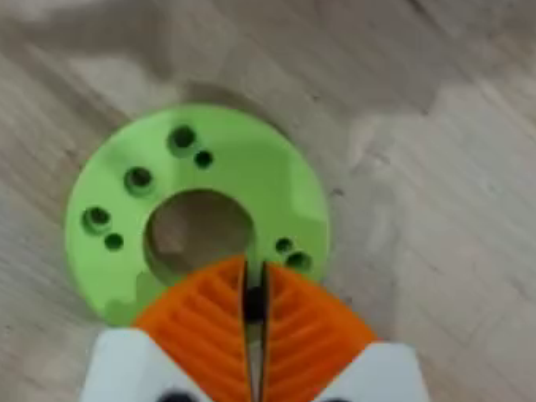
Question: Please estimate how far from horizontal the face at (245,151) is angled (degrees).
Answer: about 3 deg

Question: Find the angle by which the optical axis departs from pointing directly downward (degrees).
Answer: about 16 deg

